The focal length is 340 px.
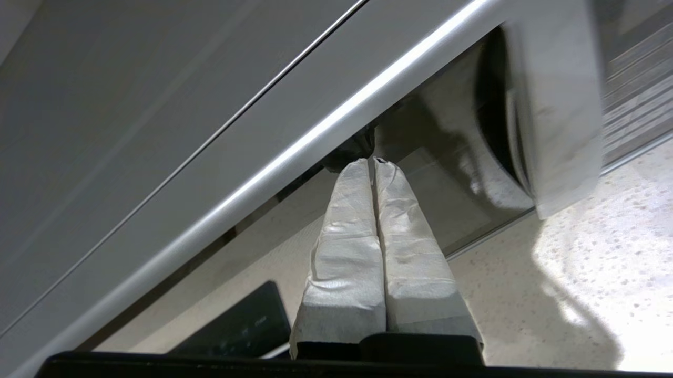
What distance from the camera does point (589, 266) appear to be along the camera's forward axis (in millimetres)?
276

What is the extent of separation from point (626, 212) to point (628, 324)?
0.285 ft

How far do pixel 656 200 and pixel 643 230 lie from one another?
25 millimetres

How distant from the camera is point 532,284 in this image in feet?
0.967

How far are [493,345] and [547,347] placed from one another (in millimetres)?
43

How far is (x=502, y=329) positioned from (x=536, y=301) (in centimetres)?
3.9

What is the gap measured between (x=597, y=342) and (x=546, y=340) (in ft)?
0.113

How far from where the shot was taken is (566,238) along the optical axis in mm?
288

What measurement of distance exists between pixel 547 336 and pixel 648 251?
102 millimetres

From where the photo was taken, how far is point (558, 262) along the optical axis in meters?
0.288

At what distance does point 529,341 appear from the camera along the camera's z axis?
287mm

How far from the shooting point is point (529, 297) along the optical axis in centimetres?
29.4

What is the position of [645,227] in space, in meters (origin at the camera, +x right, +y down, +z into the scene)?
(0.242, 0.029, 0.262)

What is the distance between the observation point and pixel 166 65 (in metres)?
0.142

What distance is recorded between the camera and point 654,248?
257 mm

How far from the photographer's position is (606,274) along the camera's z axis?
26.9 centimetres

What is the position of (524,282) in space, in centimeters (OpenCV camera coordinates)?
(16.6, 8.2, 29.9)

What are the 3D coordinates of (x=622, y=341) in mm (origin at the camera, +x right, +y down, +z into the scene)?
(218, 116, 255)
